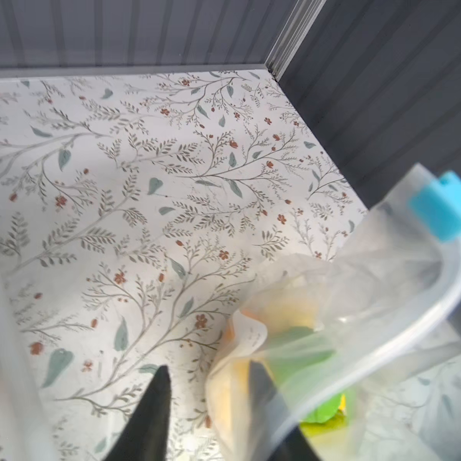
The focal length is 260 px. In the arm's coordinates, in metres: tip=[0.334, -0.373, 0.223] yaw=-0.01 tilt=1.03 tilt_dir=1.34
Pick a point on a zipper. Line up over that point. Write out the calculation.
Zipper: pixel (438, 315)
Spot straight below the gripper: (137, 387)
Error right in the picture ≈ 0.038 m
Error up in the picture ≈ 0.011 m
Picture right, in the arm's axes = (cos(yaw), sin(yaw)) = (cos(-0.01), sin(-0.01)) = (1.000, -0.010)
Picture up, in the arm's axes = (-sin(yaw), cos(yaw)) = (0.010, 1.000)
Move = error right × picture right + error up × picture up = 0.038 × (1.000, -0.010) + 0.011 × (0.010, 1.000) = (0.038, 0.011) m
New position = tip + move = (0.334, -0.373) + (0.038, 0.011) = (0.372, -0.362) m
Distance to move = √(0.038² + 0.011²) = 0.040 m
Lined up to begin with (within 0.02 m)? 0.040 ≥ 0.02, so no
